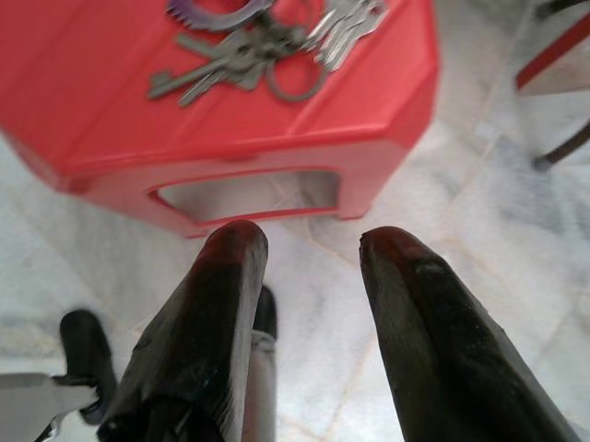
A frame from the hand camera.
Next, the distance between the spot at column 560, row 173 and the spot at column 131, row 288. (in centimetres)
79.0 cm
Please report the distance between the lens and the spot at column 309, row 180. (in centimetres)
65.0 cm
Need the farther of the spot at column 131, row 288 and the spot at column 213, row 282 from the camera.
The spot at column 131, row 288
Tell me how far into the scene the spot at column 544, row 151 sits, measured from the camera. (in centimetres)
65.4 cm
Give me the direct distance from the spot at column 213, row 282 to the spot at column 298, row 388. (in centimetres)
64.5 cm
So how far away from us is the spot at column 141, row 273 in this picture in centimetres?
65.6 cm
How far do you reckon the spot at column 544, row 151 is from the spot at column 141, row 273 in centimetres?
74.9 cm
